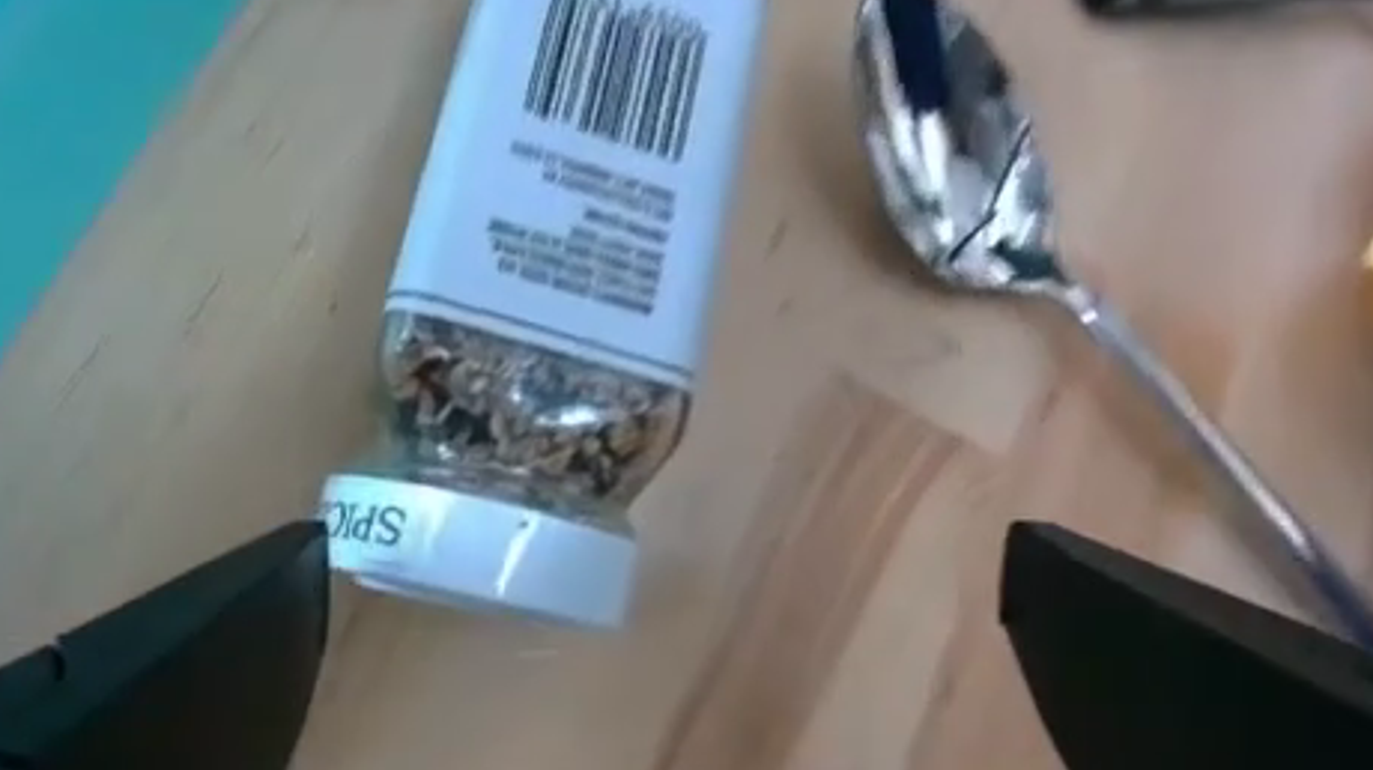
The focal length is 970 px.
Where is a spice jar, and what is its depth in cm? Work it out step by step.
Position in the image: (547, 305)
Edge pixels: (417, 202), (709, 290)
Apparent size = √((709 − 417)² + (290 − 202)²) = 305 px
Actual size ≈ 3.9 cm
Depth = focal length × actual size ÷ apparent size = 970 × 3.9 ÷ 305 = 12.4 cm
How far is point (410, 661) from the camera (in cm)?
15.3
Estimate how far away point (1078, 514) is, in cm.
18.7
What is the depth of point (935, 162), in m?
0.174
